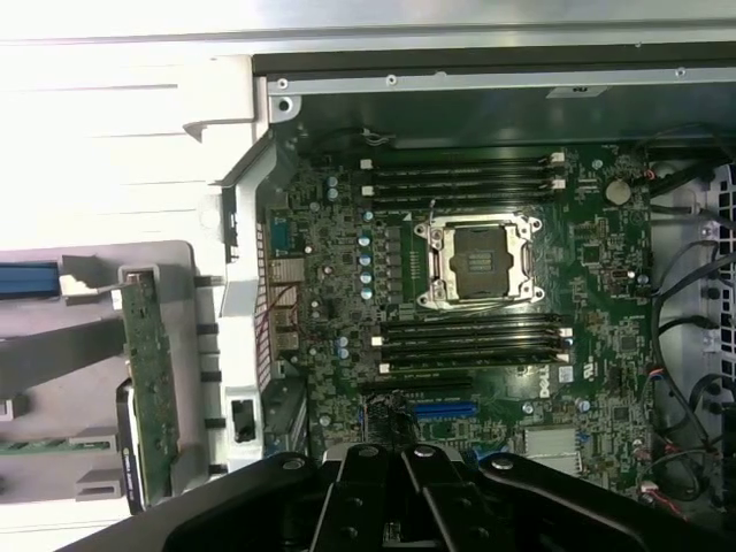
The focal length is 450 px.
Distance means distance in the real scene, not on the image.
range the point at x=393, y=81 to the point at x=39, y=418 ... 38 centimeters
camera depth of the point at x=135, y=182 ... 37 centimeters
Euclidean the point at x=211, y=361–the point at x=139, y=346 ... 8 centimeters
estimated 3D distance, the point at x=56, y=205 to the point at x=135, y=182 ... 7 centimeters
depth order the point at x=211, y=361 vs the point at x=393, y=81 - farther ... The point at x=211, y=361
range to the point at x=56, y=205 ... 37 centimeters
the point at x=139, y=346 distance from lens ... 30 centimeters
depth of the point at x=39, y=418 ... 37 centimeters
